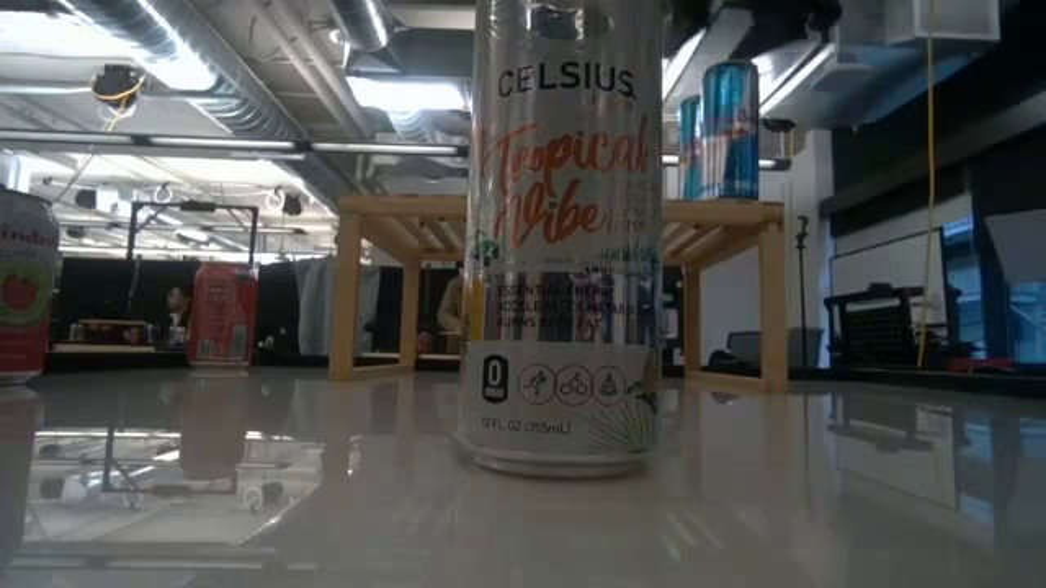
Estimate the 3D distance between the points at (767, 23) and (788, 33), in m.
0.029
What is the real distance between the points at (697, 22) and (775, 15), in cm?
9.8
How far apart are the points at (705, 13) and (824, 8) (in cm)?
11.5
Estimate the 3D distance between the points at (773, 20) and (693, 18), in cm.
10.3
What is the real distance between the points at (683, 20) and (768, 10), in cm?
10.5
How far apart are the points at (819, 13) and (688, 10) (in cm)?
12.7
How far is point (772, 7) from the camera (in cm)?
51.2
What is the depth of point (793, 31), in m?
0.496
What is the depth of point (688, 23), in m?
0.474
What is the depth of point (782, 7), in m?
0.506
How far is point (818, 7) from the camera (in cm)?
47.6
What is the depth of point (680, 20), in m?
0.492
